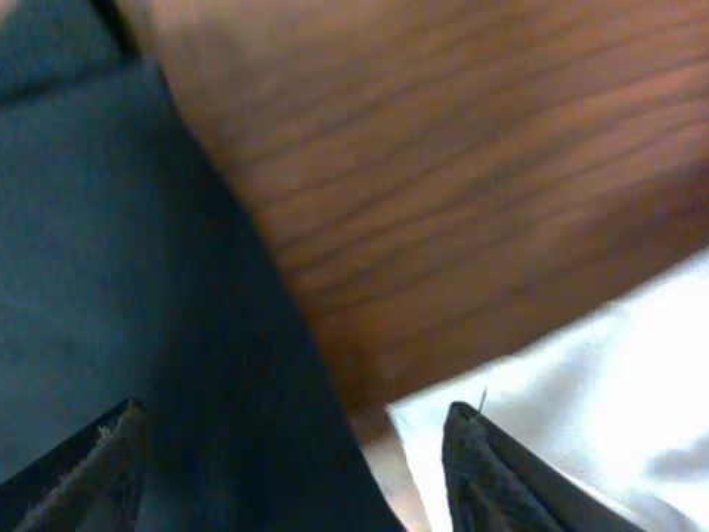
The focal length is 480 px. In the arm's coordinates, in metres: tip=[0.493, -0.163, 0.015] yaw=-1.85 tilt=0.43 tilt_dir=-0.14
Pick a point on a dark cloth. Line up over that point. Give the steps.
Dark cloth: pixel (55, 285)
Where the gripper would land: (300, 408)
Gap right in the image: about -0.060 m
Gap up in the image: about 0.029 m
Image right, in the arm's axes = (cos(yaw), sin(yaw)) = (cos(-1.85), sin(-1.85)) = (-0.276, -0.961)
Image up, in the arm's axes = (-sin(yaw), cos(yaw)) = (0.961, -0.276)
Move = gap right * image right + gap up * image up = -0.060 * (-0.276, -0.961) + 0.029 * (0.961, -0.276) = (0.044, 0.050) m
New position = tip + move = (0.493, -0.163) + (0.044, 0.050) = (0.537, -0.113) m
Distance to move = sqrt(0.044^2 + 0.050^2) = 0.067 m
Lined up before moving (within 0.02 m)? 0.067 >= 0.02, so no
